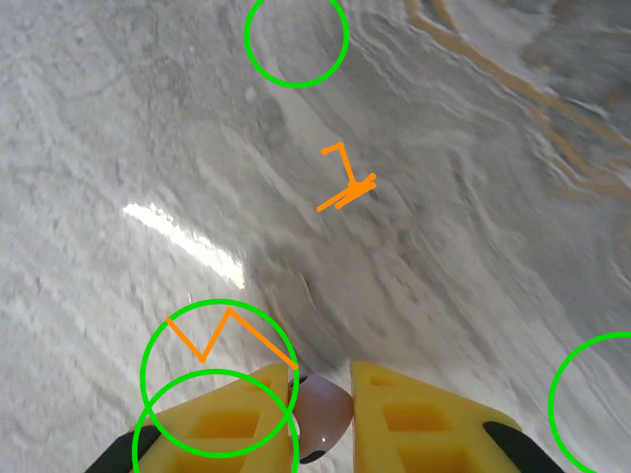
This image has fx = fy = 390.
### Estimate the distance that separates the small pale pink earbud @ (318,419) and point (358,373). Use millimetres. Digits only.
13

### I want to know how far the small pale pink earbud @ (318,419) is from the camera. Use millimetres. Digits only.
83

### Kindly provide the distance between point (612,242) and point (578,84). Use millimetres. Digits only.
36

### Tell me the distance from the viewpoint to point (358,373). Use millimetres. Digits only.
84

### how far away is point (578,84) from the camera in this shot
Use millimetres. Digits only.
77

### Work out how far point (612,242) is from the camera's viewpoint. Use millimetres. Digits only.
86

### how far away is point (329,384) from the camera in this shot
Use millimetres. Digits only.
87

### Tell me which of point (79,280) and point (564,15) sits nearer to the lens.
point (564,15)

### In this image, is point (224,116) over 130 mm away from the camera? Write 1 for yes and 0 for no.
0

